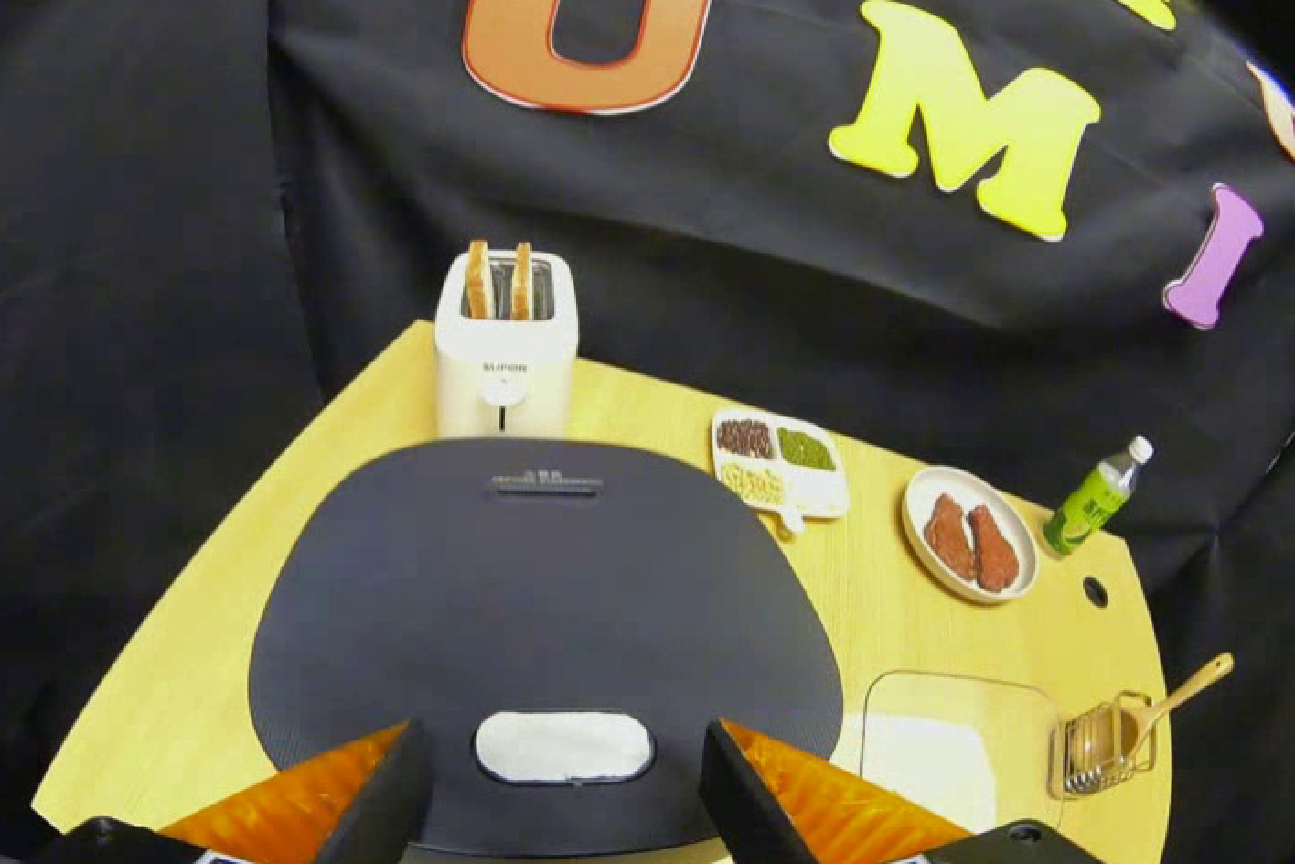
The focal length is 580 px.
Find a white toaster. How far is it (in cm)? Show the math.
Position in the image: (507, 359)
Edge pixels: (436, 344), (577, 344)
Apparent span = 577 - 436 = 141 px
Real span ~ 10.4 cm
Distance from the camera = focal length * real span / apparent span = 580 * 10.4 / 141 = 42.8 cm
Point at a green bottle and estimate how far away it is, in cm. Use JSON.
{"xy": [1069, 529], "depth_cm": 50.1}
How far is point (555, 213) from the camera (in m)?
0.603
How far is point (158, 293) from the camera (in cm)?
51.3
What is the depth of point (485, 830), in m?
0.133
